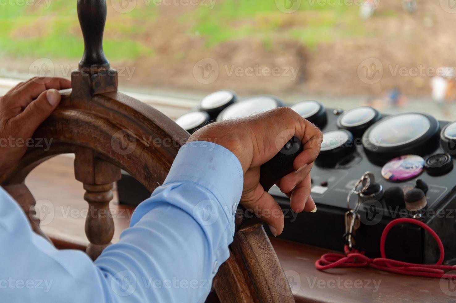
From the lens, the black rubber cap at (438, 164) is about 113.6 cm away.
The estimated distance from the key ring at (358, 191) to the black rubber cap at (438, 164) is 12.9 cm.
The shirt cuff at (210, 173) and the round gauge cover at (401, 135) are 52.4 cm apart.
